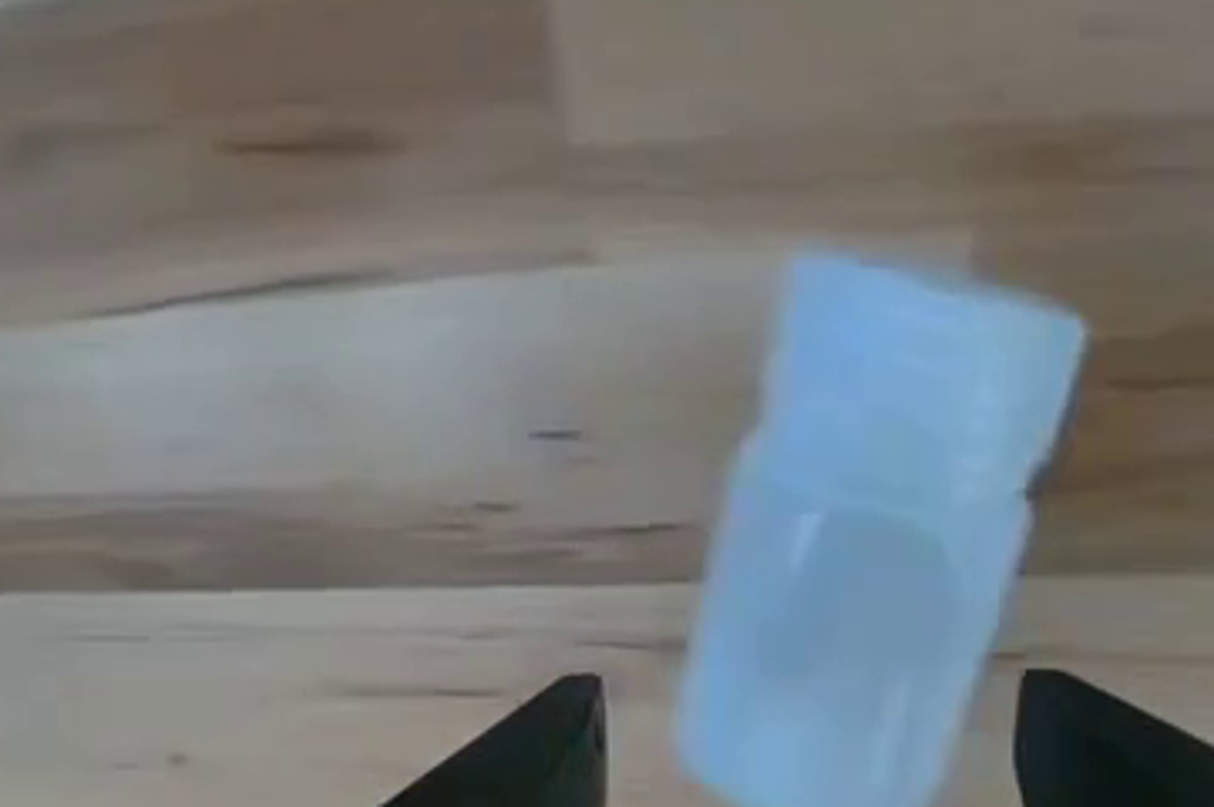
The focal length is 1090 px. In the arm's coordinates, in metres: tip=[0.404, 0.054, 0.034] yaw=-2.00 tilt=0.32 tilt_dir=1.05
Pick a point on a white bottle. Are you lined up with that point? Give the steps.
White bottle: at (869, 553)
Spot straight below the gripper: (854, 666)
Gap right in the picture ~ 0.001 m
Gap up in the picture ~ 0.012 m
Picture right, in the arm's axes = (cos(yaw), sin(yaw)) = (cos(-2.00), sin(-2.00)) = (-0.416, -0.909)
Picture up, in the arm's axes = (-sin(yaw), cos(yaw)) = (0.909, -0.416)
Move = gap right * picture right + gap up * picture up = 0.001 * (-0.416, -0.909) + 0.012 * (0.909, -0.416) = (0.010, -0.006) m
Target = tip + move = (0.404, 0.054) + (0.010, -0.006) = (0.414, 0.048) m
Length of the move = sqrt(0.010**2 + (-0.006)**2) = 0.012 m
Lined up (within 0.02 m)? 0.012 < 0.02, so yes
